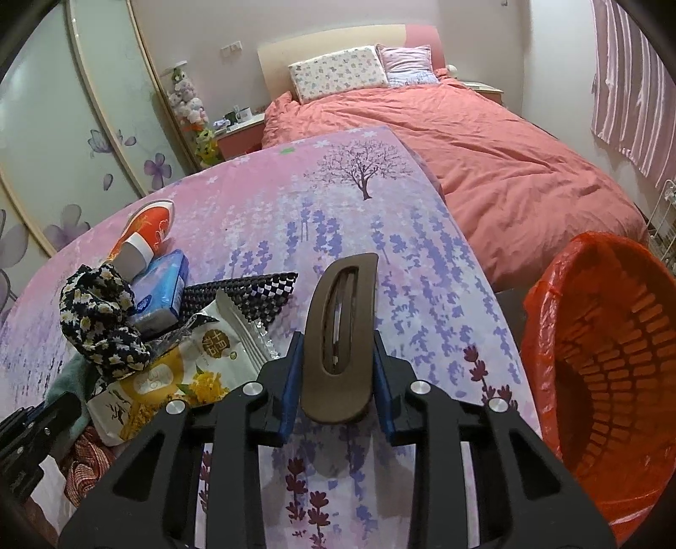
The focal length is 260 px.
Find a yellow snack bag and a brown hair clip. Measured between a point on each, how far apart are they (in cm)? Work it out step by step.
Yellow snack bag: at (182, 372), depth ≈ 11.6 cm
Brown hair clip: at (340, 333), depth ≈ 10.9 cm
Gap across the image ≈ 9.0 cm
Depth gap = 11.6 - 10.9 = 0.7 cm
Straight-line distance = √(gap across the image² + depth gap²) = √(9.0² + 0.7²) = 9.0 cm
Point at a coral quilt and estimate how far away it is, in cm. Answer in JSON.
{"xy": [485, 143], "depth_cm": 78.1}
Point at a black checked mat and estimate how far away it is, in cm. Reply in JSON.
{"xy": [245, 291], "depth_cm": 15.6}
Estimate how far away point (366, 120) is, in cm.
109.6
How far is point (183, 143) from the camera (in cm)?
176.1
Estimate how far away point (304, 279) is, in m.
0.17
